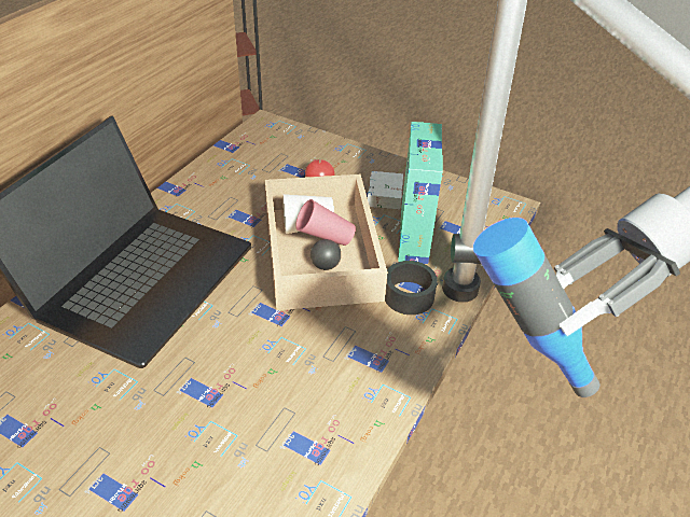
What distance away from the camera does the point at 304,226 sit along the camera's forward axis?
4.125 ft

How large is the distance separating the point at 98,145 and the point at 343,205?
505 millimetres

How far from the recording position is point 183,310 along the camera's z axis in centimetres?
119.9

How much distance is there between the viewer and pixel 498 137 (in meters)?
1.056

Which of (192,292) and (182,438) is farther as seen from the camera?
(192,292)

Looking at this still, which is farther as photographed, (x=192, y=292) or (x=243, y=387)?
(x=192, y=292)

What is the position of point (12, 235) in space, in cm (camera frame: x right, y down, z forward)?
(-55.8, -3.9, 112.8)

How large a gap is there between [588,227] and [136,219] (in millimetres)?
1986

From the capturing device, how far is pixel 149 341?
114.4 cm

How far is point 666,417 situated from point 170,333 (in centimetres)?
163.0

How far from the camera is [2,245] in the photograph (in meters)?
1.114

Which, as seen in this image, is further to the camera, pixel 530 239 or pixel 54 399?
pixel 54 399

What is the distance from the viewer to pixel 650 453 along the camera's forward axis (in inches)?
78.11

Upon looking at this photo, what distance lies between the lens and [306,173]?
1469mm

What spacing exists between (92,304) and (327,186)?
51.9cm

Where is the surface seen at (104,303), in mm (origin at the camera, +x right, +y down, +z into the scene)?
(-432, 80, 1205)

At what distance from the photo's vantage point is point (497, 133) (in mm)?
1048
